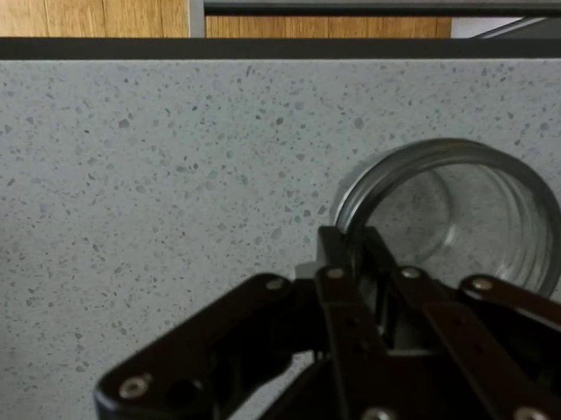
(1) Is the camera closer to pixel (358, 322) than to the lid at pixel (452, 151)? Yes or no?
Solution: yes
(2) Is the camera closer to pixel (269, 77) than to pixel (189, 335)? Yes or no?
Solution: no
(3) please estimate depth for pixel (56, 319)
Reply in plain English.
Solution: About 234 mm.
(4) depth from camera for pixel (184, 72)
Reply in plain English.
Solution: I'd say 212 mm.
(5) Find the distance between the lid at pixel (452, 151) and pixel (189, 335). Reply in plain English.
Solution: Close to 125 mm.
